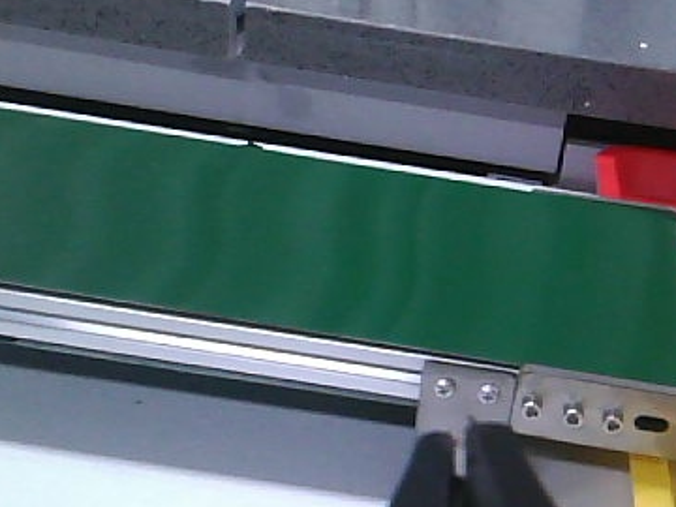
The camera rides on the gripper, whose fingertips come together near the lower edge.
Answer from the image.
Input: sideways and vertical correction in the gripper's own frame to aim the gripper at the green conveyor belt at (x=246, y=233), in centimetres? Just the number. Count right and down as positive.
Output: -9.1, 5.7
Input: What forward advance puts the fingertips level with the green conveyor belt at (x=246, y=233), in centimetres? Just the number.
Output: 26.1
